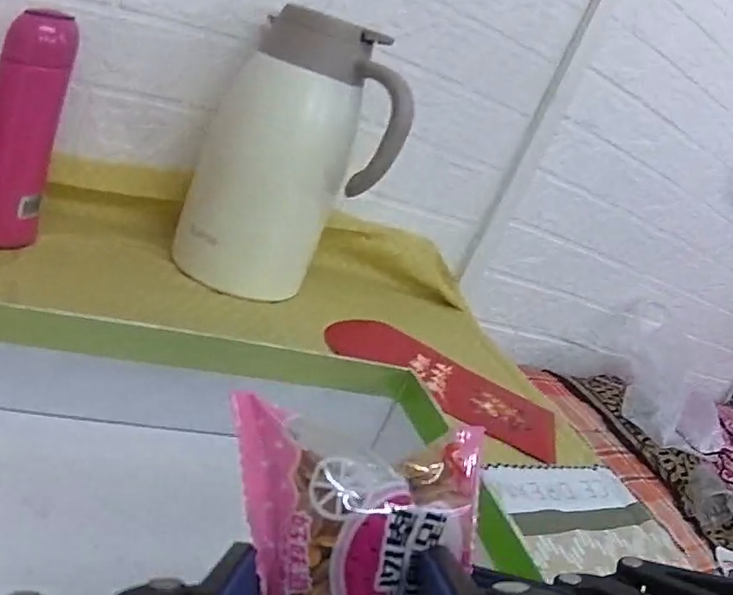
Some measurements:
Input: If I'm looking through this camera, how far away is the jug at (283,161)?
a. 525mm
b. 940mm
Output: a. 525mm
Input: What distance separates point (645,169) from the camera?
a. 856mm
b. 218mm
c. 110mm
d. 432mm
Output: a. 856mm
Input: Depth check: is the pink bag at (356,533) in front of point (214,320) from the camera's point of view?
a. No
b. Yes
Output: b. Yes
